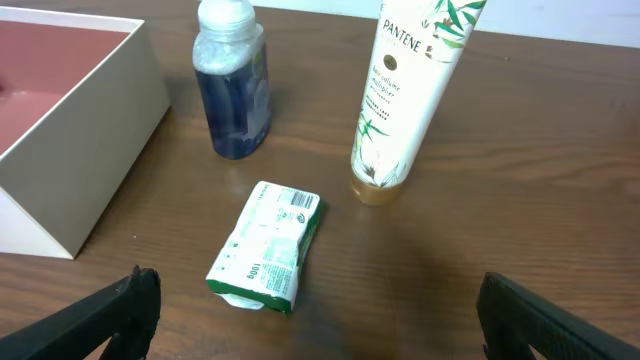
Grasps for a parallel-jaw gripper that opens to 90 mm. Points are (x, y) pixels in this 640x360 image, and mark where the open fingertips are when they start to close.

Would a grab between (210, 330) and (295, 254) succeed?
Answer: No

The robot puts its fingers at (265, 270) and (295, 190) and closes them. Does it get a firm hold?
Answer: No

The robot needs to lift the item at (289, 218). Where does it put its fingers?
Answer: [[225, 238], [320, 265]]

